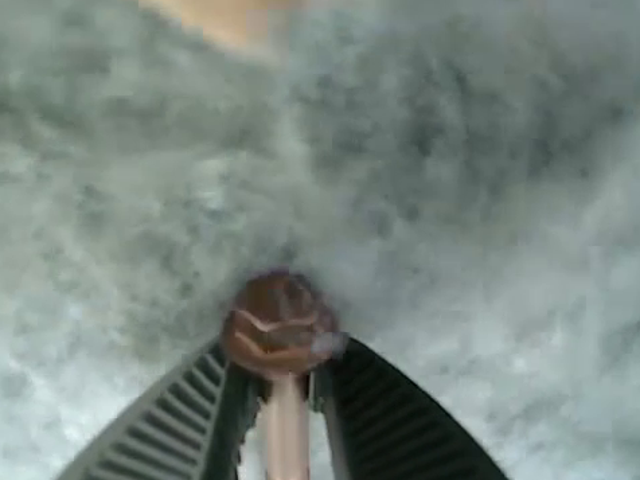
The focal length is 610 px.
**Question:** Say the depth of the bolt located at (288,469).
**Answer:** It's roughly 5.0 in from the lens.

**Question:** Say the depth of pixel (313,238).
**Answer:** It's roughly 4.3 in from the lens.

**Question:** Say the depth of pixel (20,416).
**Answer:** It's roughly 4.4 in from the lens.

